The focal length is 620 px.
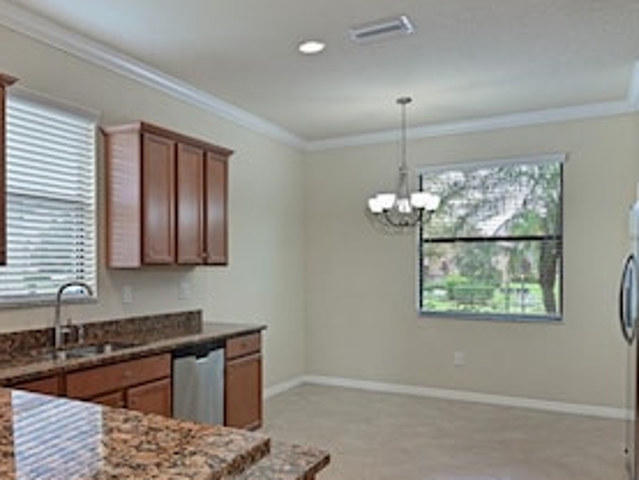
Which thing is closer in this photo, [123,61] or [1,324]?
[1,324]

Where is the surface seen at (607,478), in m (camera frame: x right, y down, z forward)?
(1.80, 1.56, 4.40)

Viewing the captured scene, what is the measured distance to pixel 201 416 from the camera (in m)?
4.02

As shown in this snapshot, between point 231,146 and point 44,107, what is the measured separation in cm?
238

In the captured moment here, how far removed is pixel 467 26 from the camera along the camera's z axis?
13.4 feet

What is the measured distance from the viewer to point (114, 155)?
13.4 feet

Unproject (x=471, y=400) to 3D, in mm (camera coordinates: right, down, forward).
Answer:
(1439, 1620, 6553)

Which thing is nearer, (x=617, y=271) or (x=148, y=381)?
(x=148, y=381)

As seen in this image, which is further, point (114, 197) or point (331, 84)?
point (331, 84)

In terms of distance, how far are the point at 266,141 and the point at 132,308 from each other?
2.78 m

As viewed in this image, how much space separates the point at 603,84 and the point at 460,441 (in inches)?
122

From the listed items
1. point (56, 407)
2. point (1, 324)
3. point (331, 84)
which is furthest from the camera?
point (331, 84)

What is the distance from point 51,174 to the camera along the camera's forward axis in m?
3.65

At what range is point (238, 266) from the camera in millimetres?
5902

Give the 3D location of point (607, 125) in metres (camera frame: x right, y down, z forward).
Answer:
(2.49, -1.01, 6.28)

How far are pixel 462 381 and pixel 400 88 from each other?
3.05 m

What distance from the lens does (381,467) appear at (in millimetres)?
4378

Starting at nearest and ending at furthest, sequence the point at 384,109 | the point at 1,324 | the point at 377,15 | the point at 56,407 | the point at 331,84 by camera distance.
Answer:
1. the point at 56,407
2. the point at 1,324
3. the point at 377,15
4. the point at 331,84
5. the point at 384,109

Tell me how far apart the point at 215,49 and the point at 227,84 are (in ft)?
2.66

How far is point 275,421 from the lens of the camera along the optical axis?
5503 mm

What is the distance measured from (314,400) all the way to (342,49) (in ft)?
11.6

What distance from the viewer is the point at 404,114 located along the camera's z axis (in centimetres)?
627

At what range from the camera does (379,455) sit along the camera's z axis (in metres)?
4.65
